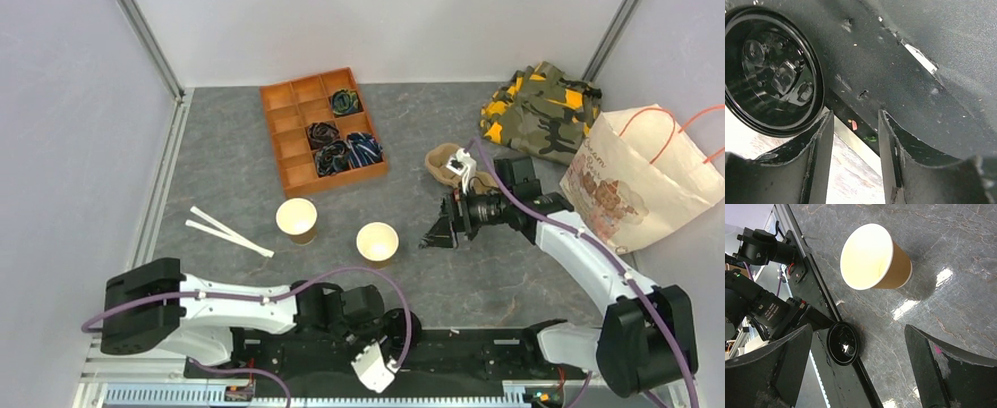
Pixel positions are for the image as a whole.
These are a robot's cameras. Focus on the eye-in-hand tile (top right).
I'd like the distance from the camera to the black plastic lid at [766, 69]. [mm] Answer in a sentence. From the viewpoint of this photo, the black plastic lid at [766, 69] is 158 mm away.
In this picture, the black plastic lid at [766, 69] is left of the gripper or right? Answer in a sentence. With respect to the fingers, the black plastic lid at [766, 69] is located on the left.
you're the gripper. is the black base rail at [941, 67] less than 100 mm from your fingertips? Yes.
